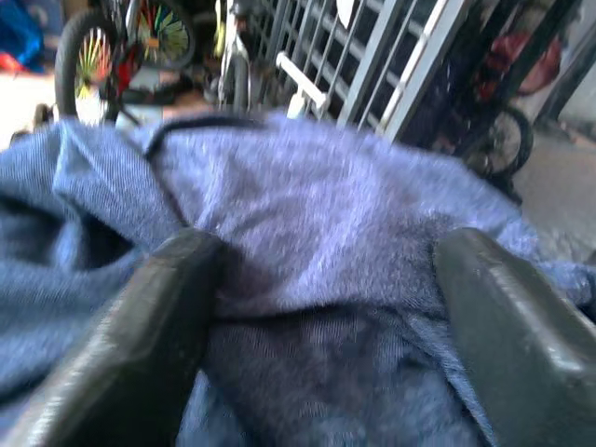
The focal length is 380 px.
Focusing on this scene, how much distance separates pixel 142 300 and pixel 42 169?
0.070m

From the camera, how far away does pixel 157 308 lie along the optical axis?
0.215ft

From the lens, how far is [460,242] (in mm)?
86

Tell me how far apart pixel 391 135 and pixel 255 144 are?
85.7 cm

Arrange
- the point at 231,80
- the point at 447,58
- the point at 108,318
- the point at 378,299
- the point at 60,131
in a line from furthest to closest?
the point at 231,80
the point at 447,58
the point at 60,131
the point at 378,299
the point at 108,318

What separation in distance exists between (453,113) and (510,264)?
105.0cm

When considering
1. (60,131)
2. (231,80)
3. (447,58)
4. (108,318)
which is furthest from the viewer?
(231,80)

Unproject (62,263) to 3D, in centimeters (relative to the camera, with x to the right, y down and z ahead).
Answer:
(-6.4, 1.3, 10.3)

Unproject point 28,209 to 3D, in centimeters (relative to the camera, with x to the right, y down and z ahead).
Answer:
(-7.6, -0.2, 10.7)

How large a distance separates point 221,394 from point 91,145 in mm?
79

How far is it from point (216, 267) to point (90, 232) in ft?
0.140

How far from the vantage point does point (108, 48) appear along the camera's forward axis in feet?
3.817

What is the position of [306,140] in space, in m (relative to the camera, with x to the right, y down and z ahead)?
(0.004, -0.029, 0.142)

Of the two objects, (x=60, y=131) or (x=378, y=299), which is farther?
(x=60, y=131)

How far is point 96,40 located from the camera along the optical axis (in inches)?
43.94

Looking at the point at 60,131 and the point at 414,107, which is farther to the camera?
the point at 414,107

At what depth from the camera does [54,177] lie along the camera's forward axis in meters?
0.106

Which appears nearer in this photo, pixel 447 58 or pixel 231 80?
pixel 447 58

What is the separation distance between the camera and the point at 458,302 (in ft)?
0.280

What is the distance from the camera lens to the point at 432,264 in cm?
9.8

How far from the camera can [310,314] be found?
0.098 meters

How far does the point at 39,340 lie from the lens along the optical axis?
0.091 meters

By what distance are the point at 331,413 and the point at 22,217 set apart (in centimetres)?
9.9
